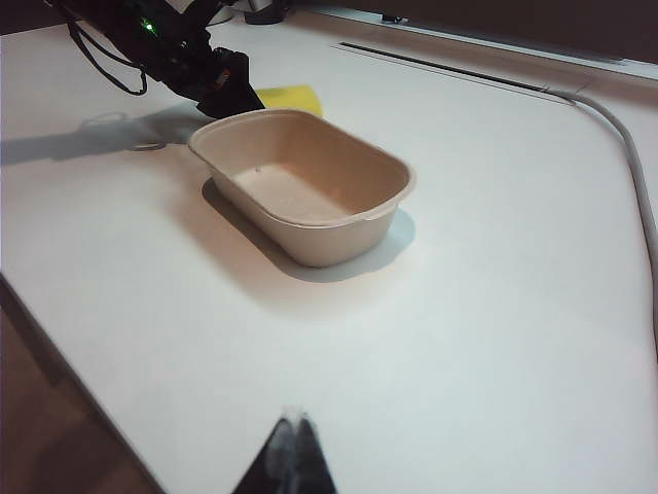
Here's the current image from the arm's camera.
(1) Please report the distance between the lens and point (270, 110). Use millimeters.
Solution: Roughly 413 mm from the viewpoint.
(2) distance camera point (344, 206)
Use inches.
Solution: 15 in from the camera.
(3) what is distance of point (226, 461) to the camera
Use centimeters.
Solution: About 21 cm.
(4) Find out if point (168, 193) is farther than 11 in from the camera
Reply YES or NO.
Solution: YES
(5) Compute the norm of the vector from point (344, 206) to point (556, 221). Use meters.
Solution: Straight line: 0.16 m.
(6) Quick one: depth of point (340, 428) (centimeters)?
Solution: Estimated at 22 cm.
